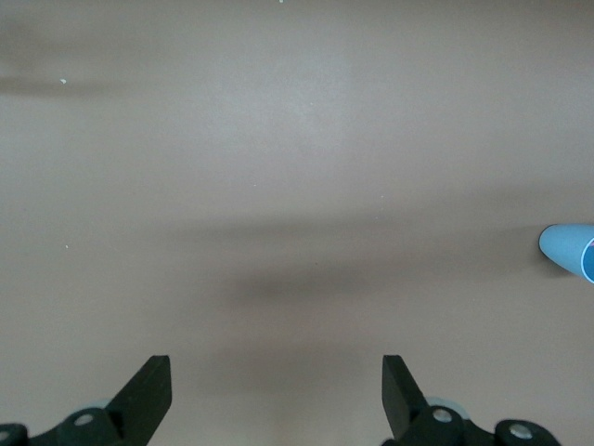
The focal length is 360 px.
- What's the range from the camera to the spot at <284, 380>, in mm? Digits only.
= 620
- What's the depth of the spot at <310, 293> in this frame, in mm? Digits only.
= 588
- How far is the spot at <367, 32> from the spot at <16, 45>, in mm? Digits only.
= 497
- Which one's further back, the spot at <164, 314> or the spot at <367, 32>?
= spot at <164, 314>
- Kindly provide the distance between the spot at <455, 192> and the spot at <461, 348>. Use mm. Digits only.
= 270
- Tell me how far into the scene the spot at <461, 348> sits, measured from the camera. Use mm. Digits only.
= 613
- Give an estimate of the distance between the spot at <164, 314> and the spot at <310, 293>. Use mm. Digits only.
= 243
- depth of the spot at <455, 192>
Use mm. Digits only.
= 560
